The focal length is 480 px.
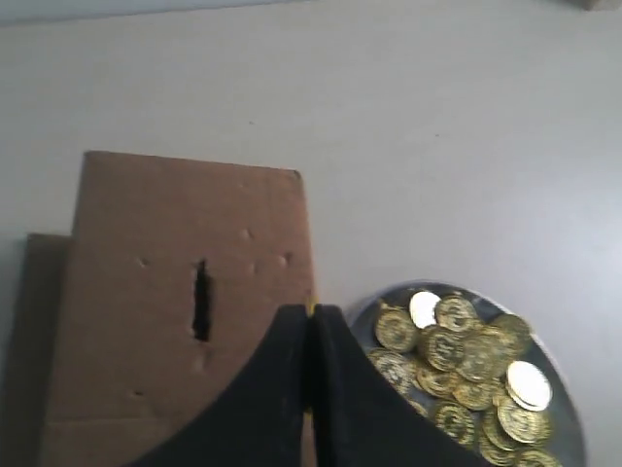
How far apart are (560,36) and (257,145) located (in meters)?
0.50

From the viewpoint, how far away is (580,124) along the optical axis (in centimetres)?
58.7

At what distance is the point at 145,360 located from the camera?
0.23 meters

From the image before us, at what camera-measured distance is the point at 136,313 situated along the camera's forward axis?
0.24 m

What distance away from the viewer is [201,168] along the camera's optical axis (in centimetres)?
29.5

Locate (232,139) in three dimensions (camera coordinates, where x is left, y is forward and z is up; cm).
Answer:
(7.1, 44.5, 6.7)

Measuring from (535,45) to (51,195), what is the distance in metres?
0.62

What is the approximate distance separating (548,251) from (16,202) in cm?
46.8

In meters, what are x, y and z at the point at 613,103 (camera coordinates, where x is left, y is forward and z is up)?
(-0.397, 0.629, 0.141)

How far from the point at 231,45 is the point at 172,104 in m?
0.11

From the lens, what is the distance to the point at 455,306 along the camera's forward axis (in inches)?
15.67

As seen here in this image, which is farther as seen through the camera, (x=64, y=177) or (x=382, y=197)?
(x=382, y=197)

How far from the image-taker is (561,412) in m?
0.37

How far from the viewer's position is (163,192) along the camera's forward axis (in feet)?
0.92

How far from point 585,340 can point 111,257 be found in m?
0.40

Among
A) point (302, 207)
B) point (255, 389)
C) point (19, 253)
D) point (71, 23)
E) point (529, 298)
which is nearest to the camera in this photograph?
point (255, 389)

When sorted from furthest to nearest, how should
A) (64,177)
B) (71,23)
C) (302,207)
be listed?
1. (71,23)
2. (64,177)
3. (302,207)

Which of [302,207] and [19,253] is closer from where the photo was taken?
[302,207]

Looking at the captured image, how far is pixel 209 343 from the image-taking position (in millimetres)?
245

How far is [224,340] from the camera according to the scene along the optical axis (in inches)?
9.75

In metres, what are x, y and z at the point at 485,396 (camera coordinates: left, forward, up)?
(-0.136, 0.371, -0.142)

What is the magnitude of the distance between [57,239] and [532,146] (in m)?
0.48

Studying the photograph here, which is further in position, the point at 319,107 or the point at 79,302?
the point at 319,107
